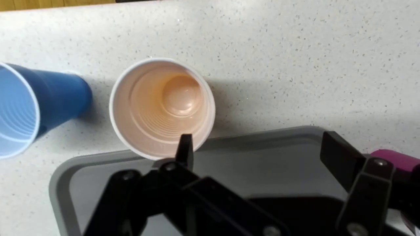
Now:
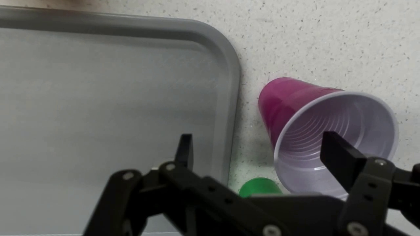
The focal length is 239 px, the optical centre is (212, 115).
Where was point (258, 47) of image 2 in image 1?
[354, 131]
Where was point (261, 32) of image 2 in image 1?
[354, 120]
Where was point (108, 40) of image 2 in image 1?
[242, 149]
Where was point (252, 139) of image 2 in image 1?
hidden
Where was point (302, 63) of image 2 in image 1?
[393, 136]
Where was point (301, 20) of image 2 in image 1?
[385, 106]
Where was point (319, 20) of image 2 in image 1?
[400, 103]
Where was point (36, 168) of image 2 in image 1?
out of view
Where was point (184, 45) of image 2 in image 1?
[297, 142]
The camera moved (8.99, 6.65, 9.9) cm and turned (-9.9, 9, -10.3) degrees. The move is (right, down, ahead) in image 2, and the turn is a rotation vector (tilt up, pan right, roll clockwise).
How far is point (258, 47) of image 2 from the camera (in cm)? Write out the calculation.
Same point in image 1: (354, 131)
Lens distortion: small
Without the rotation = (354, 131) rotated by (9.9, -9, 10.3) degrees = (306, 110)
Disparity in y = 110 − 47 = 63 px
Pixels from centre = 110 − 115 = -5 px
Depth = (focal length × move down − pixels from centre × move ahead) ÷ disparity = (239 × 6.65 − (-5) × 9.9) ÷ 63 = (1589.35 − (-49.5)) ÷ 63 = 1638.85 ÷ 63 = 26.0 cm
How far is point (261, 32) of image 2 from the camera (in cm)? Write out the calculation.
Same point in image 1: (354, 120)
Lens distortion: small
Without the rotation = (354, 120) rotated by (9.9, -9, 10.3) degrees = (308, 100)
Disparity in y = 100 − 32 = 68 px
Pixels from centre = 100 − 115 = -15 px
Depth = (focal length × move down − pixels from centre × move ahead) ÷ disparity = (239 × 6.65 − (-15) × 9.9) ÷ 68 = (1589.35 − (-148.5)) ÷ 68 = 1737.85 ÷ 68 = 25.6 cm
